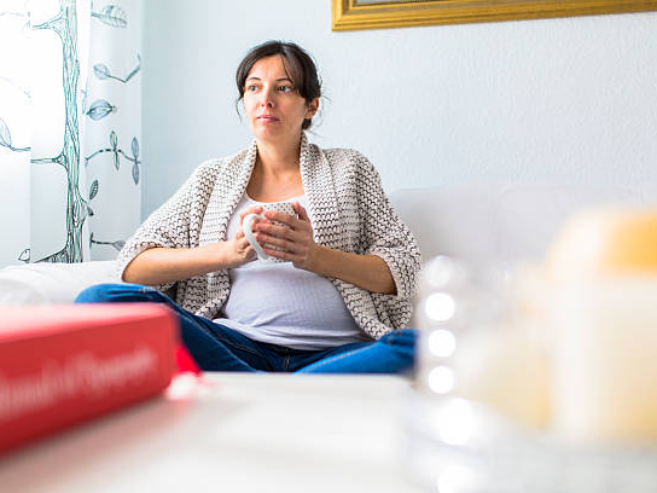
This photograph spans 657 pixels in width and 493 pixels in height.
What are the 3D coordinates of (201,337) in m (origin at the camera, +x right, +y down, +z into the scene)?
(-0.21, 0.15, 1.09)

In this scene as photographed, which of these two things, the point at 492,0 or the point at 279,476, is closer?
the point at 279,476

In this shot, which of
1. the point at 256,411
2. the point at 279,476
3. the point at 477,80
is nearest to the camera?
the point at 279,476

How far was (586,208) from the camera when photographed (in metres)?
0.24

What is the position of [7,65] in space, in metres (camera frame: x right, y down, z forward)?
(-0.72, -0.40, 1.48)

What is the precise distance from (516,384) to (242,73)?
151 centimetres

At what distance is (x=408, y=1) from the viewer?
1927 millimetres

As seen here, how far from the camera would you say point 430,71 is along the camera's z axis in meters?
1.93

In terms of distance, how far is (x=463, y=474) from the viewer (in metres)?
0.23

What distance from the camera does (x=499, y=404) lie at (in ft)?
0.81

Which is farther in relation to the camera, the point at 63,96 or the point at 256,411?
the point at 63,96

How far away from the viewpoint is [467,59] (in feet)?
6.26

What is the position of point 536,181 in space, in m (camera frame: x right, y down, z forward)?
(0.37, -0.11, 1.20)

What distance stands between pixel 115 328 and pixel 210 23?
6.23 feet

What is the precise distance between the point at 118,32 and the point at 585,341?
1.97 metres

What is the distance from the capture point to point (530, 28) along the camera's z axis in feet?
6.13

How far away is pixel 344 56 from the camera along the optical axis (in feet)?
6.50

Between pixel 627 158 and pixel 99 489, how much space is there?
1.85m

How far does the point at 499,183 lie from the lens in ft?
5.22

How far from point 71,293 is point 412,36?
1.21 meters

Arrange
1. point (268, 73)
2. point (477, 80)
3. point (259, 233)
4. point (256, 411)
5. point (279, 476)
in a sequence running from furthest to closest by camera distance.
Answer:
point (477, 80), point (268, 73), point (259, 233), point (256, 411), point (279, 476)

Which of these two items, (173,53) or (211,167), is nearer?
(211,167)

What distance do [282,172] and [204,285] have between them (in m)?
0.34
